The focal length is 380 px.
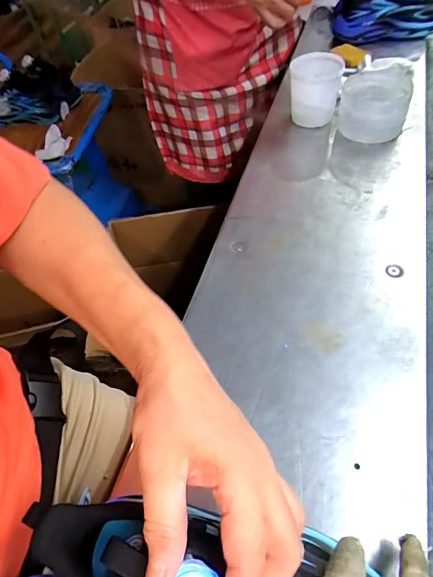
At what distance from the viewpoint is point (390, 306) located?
0.393m

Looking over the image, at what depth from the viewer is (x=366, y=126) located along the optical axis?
0.535 m

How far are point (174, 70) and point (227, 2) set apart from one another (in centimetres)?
16.0

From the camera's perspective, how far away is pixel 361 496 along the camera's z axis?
0.972 feet

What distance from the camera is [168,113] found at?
877mm

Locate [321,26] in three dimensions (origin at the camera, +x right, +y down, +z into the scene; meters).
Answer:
(0.220, -0.551, 0.806)

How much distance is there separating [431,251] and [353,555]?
349 mm

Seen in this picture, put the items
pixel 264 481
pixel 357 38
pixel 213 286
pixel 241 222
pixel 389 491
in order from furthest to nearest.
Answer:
pixel 357 38
pixel 241 222
pixel 213 286
pixel 389 491
pixel 264 481

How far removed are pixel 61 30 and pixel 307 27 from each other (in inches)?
62.90

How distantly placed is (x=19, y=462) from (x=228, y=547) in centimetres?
20.1

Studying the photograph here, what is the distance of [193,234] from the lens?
84.9cm

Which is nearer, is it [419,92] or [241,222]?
[241,222]

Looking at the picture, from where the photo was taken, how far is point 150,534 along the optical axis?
0.183 m

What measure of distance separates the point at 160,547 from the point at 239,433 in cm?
6.4

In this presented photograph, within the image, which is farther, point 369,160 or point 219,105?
point 219,105

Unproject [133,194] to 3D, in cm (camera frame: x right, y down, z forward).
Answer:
(-31.7, -35.8, 146.3)

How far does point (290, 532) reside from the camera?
0.190 metres

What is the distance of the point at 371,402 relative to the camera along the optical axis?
0.338 meters

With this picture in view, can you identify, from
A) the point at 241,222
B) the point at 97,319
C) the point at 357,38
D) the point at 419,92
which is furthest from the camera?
the point at 357,38

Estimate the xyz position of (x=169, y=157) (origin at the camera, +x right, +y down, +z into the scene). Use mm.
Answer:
(-121, -336, 988)

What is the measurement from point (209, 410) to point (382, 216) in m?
0.373

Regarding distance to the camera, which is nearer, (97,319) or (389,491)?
(97,319)

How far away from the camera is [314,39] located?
0.827 meters
